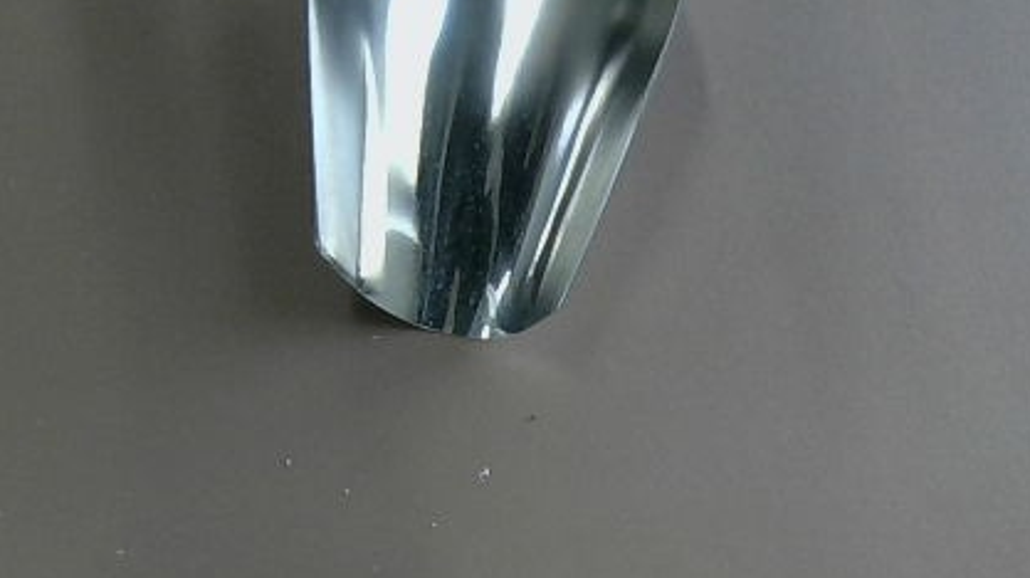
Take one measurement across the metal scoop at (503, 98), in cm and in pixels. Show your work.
Real size ≈ 9.1 cm
Edges: (307, 98), (648, 98)
Apparent size = 648 - 307 = 341 px
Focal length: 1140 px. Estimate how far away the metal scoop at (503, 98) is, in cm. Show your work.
Distance = focal length × real size / apparent size = 1140 × 9.1 / 341 = 30.4 cm
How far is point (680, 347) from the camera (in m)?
0.331
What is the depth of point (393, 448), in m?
0.329
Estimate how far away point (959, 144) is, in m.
0.333
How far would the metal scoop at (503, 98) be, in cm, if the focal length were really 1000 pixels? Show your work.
Distance = focal length × real size / apparent size = 1000 × 9.1 / 341 = 26.7 cm
